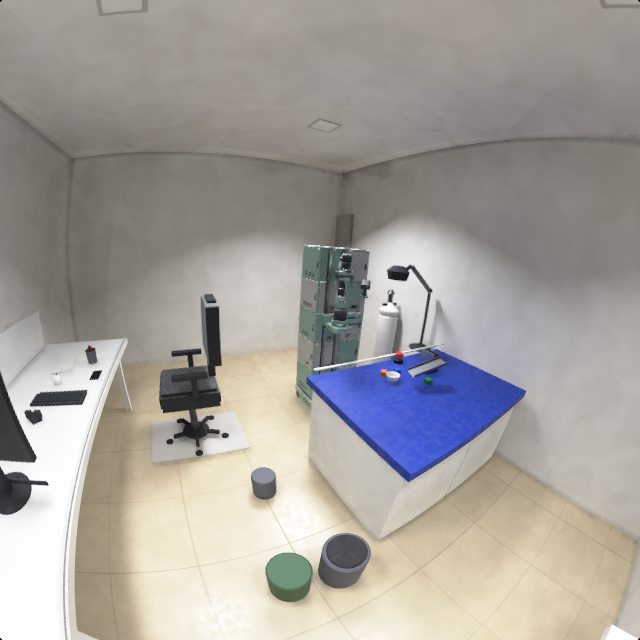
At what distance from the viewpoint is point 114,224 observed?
270.8 cm

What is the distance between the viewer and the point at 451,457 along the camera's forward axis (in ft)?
4.62

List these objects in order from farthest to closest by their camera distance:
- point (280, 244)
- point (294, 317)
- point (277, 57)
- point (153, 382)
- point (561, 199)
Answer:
point (294, 317), point (280, 244), point (153, 382), point (561, 199), point (277, 57)

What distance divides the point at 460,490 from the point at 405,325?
2.01 meters

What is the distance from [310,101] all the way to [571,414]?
3392 millimetres

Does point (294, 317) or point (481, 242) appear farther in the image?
point (294, 317)

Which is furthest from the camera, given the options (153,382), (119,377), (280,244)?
(280,244)

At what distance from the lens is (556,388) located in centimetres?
161.2

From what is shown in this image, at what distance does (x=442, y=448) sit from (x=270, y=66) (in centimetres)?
258.3

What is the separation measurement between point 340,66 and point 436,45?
0.65 m

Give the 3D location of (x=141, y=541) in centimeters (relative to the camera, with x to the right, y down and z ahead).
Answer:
(-114.5, 142.1, 105.6)

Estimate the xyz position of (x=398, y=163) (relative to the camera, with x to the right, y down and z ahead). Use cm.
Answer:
(100.8, -201.0, 299.6)

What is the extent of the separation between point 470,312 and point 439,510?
1.83 metres

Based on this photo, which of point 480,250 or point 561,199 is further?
point 480,250

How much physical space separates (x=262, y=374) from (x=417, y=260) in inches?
96.63

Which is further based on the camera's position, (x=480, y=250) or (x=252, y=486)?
(x=480, y=250)

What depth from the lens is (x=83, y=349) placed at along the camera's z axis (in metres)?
1.92

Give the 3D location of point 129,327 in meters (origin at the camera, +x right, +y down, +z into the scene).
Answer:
(-2.675, 0.105, 3.171)

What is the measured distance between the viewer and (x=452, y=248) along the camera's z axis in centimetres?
252.0

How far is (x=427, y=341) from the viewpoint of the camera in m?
2.93

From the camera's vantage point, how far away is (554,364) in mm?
1641

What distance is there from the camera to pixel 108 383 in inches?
60.15

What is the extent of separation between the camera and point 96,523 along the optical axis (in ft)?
3.37
